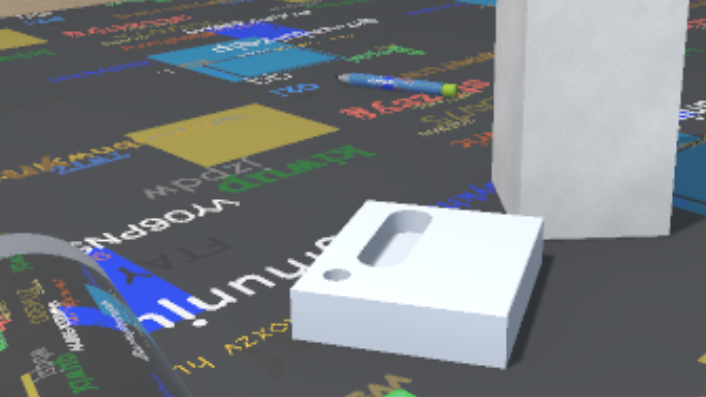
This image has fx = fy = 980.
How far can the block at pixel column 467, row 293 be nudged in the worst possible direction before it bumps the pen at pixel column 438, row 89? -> 10 inches
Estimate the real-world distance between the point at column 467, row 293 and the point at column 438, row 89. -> 14 inches
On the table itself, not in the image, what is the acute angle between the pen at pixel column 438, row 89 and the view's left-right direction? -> 28 deg
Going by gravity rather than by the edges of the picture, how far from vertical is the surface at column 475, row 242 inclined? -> 90 deg
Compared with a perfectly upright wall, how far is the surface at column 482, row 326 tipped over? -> 0 deg
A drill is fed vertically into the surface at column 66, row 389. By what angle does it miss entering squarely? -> 2 deg
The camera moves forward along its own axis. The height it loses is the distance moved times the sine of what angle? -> 21 deg
